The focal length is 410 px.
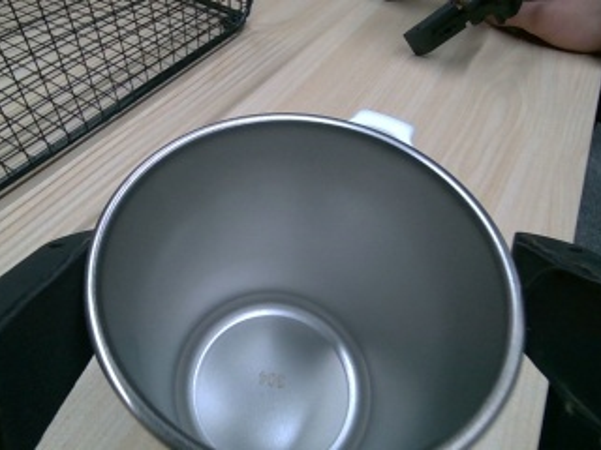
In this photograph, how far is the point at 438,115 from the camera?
0.29 meters

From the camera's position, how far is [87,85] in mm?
267

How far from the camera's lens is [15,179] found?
0.21 m

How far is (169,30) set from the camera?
320mm

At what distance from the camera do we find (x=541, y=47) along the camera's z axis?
0.37 metres

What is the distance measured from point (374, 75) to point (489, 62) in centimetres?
10.2

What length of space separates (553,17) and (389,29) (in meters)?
0.13

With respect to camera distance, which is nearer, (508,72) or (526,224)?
(526,224)

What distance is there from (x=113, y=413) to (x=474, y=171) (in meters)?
0.23

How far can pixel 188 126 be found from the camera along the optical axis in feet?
0.83

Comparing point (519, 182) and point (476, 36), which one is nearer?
point (519, 182)

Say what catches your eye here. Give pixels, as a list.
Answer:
- mug [303, 289]

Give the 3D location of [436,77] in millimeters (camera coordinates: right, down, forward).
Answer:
(103, -113, 320)

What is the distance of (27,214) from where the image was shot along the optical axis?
7.85 inches

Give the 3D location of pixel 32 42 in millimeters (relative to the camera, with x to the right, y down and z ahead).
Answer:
(-202, -138, 290)

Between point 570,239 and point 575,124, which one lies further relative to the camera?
point 575,124

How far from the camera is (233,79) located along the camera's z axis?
29.0 centimetres

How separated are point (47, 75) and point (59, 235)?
0.462 feet
